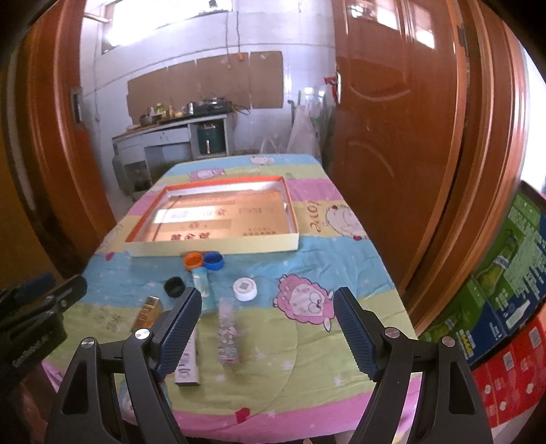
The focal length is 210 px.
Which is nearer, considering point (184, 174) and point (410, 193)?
point (410, 193)

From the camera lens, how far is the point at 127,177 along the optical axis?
1831 millimetres

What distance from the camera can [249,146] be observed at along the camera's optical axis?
2.110 metres

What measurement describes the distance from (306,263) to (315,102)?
1.465 metres

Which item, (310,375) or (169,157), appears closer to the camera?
(310,375)

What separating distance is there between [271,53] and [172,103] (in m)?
1.180

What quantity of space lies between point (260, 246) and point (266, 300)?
0.090 metres

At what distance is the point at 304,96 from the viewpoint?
1.860 metres

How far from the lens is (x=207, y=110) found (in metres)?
1.479

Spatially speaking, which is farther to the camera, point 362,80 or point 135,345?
point 362,80

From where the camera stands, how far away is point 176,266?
307mm

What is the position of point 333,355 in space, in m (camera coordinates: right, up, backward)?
(0.069, -0.130, -0.192)

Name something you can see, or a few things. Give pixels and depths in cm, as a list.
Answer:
- stove (210, 106): 147.1 cm
- counter (164, 131): 154.6 cm

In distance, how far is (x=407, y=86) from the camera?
40.1 cm

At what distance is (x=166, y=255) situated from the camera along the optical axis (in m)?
0.324

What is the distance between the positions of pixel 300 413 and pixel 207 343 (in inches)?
4.98

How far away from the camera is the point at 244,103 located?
6.208 ft

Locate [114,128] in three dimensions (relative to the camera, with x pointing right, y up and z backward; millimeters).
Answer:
(-1960, 1326, -1876)
